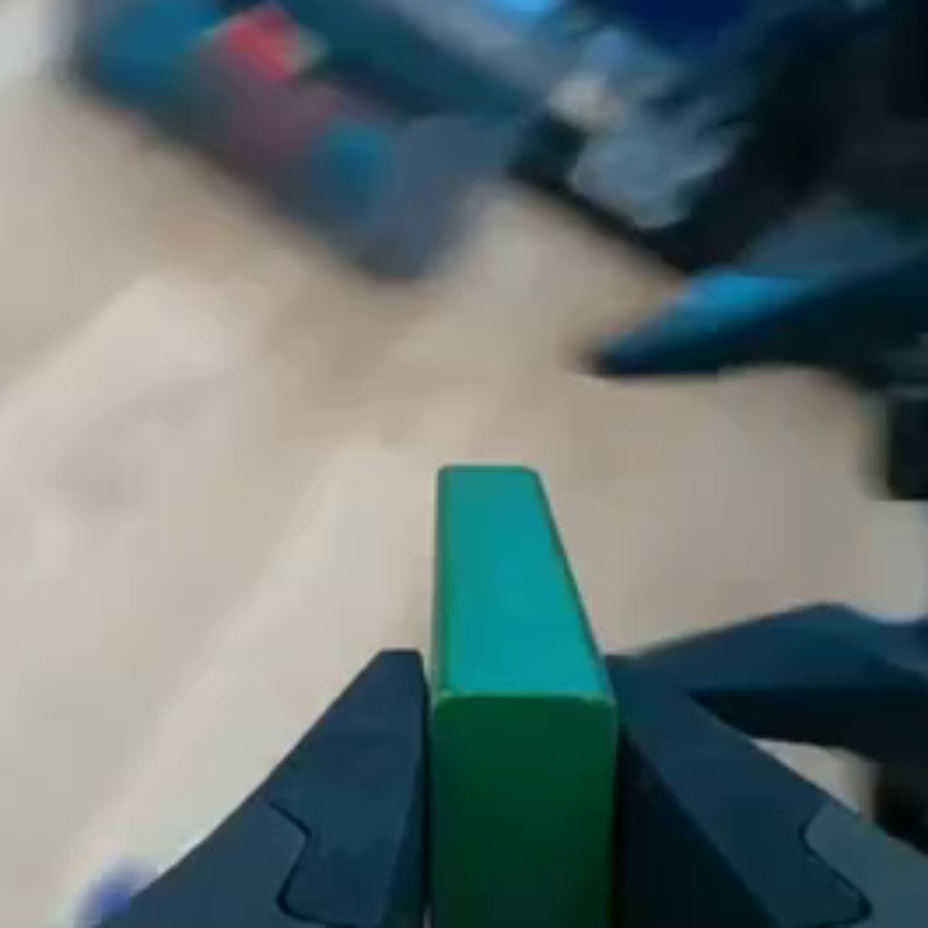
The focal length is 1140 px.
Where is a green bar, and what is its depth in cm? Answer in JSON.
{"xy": [520, 716], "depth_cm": 8.4}
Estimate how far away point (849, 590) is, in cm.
46.4
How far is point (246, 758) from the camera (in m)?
0.30
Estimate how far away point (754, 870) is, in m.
0.07
